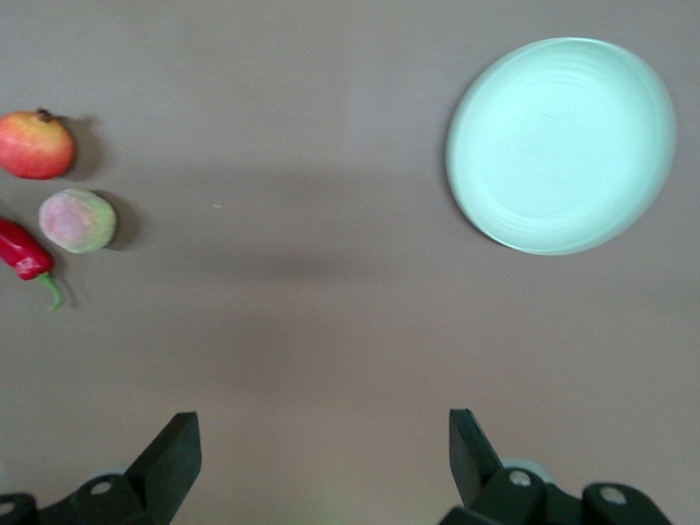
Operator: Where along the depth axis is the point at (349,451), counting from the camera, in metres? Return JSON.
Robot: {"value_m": 0.609}
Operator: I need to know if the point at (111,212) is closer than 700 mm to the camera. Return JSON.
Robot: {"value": true}
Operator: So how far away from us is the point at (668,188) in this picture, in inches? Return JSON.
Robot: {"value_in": 18.6}
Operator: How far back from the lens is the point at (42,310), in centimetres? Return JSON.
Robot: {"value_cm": 59.4}
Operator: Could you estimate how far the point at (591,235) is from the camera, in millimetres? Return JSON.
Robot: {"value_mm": 477}
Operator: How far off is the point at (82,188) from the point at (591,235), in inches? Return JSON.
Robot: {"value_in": 24.6}
